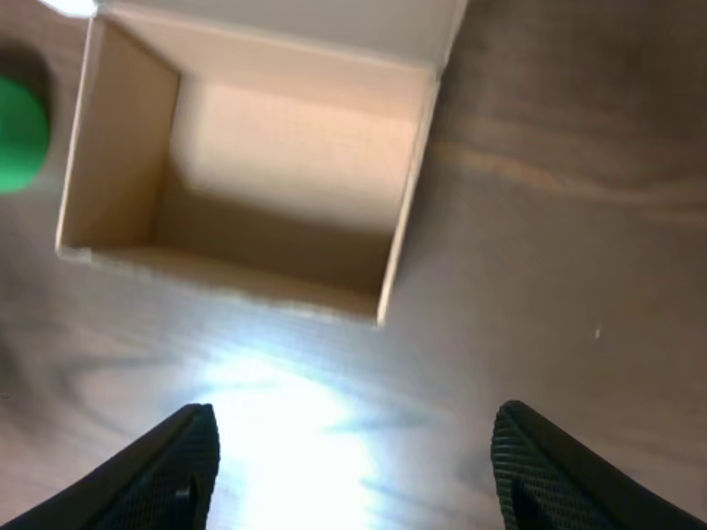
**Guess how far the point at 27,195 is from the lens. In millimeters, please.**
~377 mm

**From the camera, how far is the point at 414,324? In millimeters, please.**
~354 mm

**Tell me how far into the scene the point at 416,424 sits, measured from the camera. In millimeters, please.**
~359 mm

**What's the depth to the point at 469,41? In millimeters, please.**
~337 mm

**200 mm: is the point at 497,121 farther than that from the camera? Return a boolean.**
true

